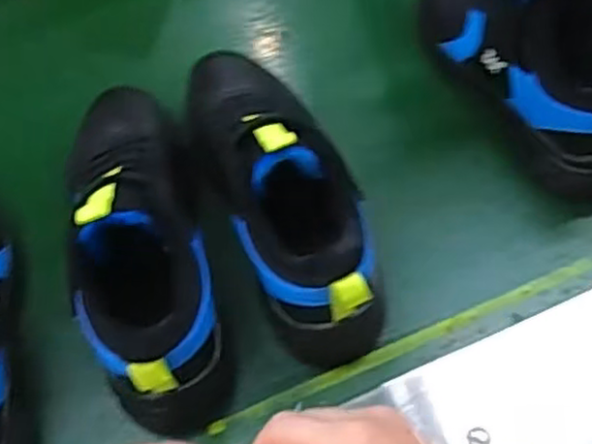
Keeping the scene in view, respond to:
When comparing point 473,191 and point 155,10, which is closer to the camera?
point 473,191

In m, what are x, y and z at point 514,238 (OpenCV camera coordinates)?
(0.172, 0.013, 0.548)

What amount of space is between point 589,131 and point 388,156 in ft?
0.53

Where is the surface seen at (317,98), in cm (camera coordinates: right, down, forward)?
(2.0, -11.7, 64.9)

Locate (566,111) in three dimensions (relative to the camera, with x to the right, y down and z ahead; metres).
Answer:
(0.203, -0.083, 0.519)

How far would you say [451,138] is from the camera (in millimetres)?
607

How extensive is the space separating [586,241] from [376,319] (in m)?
0.18

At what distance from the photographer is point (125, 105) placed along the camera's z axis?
597mm

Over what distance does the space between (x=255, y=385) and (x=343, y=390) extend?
65mm

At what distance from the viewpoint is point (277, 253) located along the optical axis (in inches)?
17.73

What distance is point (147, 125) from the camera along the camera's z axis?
0.59 meters

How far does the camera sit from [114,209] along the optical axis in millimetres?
416

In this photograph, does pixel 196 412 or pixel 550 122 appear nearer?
pixel 196 412

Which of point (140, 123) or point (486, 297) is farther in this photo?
point (140, 123)

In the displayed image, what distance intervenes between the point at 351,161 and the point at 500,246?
0.468 ft

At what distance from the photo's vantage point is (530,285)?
0.52 m

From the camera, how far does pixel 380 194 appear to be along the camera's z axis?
0.57 m

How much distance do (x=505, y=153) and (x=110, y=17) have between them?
423 millimetres

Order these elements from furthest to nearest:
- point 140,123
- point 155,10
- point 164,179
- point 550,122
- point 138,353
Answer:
point 155,10, point 140,123, point 550,122, point 164,179, point 138,353

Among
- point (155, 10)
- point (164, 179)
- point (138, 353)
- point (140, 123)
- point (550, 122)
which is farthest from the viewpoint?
point (155, 10)

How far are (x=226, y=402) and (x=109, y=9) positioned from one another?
1.461ft

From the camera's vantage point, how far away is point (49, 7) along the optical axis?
2.373 feet

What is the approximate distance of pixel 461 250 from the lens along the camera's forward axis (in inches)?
21.25
